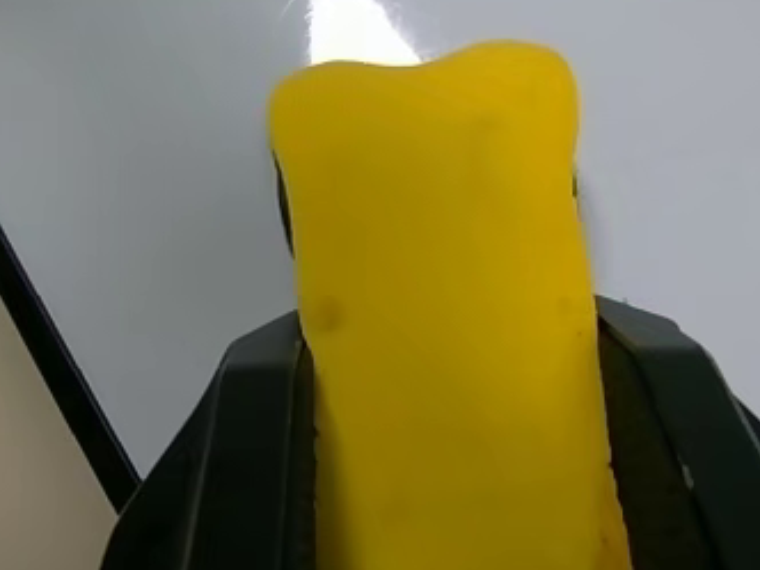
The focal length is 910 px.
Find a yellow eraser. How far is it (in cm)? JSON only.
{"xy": [470, 532], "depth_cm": 7.9}
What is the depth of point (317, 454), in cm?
8.2
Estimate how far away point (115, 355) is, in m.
0.111
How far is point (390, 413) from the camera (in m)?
0.083
